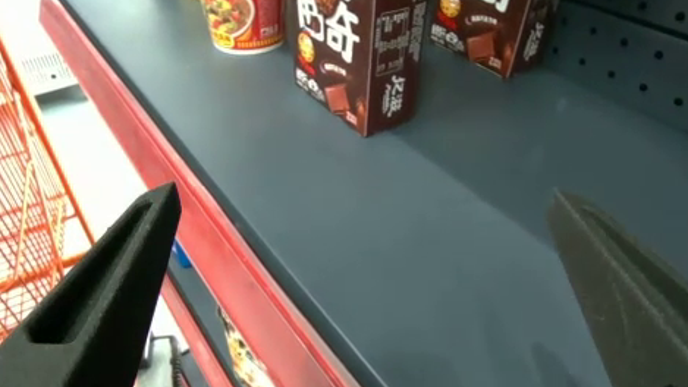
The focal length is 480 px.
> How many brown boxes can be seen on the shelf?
There are two brown boxes on the shelf.
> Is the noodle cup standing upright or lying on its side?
The noodle cup is standing upright.
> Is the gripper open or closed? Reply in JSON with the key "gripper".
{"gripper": "open"}
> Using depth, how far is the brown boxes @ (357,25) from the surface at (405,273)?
Looks like 15.1 cm.
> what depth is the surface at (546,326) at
That's 22.7 cm.
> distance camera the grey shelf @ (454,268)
The camera is 25.1 cm from the grey shelf @ (454,268).
